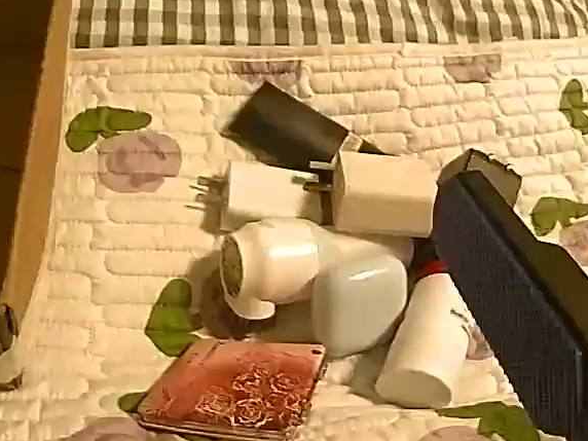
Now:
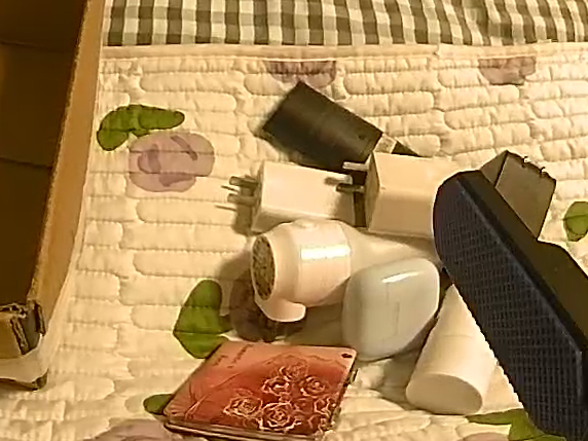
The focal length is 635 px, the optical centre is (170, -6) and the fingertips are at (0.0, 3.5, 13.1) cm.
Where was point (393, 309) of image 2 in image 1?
[361, 305]
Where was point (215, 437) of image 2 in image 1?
[188, 434]
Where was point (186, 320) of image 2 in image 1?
[157, 318]
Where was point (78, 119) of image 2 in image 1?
[47, 122]
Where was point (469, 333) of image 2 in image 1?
[437, 329]
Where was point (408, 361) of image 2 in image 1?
[377, 356]
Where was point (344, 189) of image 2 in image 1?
[311, 188]
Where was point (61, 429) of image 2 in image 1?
[37, 428]
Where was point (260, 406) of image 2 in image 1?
[232, 403]
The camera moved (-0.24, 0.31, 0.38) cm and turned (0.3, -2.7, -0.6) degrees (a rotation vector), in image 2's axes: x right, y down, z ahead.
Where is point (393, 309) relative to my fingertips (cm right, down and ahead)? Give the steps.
In image 1: (361, 305)
Lens distortion: too large to triangulate
Depth by eye ≈ 24.8 cm
Right of the camera ≈ 10.1 cm
Down from the camera ≈ 14.2 cm
Offset = (right, down, depth) - fingertips = (10.1, 14.2, 24.8) - (0.0, 3.5, 13.1) = (10.1, 10.7, 11.7) cm
Between the fingers? no
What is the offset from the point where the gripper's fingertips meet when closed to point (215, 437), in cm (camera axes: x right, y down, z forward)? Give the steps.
In image 1: (188, 434)
Lens distortion: too large to triangulate
Depth by eye ≈ 20.4 cm
Right of the camera ≈ 1.8 cm
Down from the camera ≈ 17.3 cm
Offset = (right, down, depth) - fingertips = (1.8, 17.3, 20.4) - (0.0, 3.5, 13.1) = (1.8, 13.8, 7.3) cm
Between the fingers? no
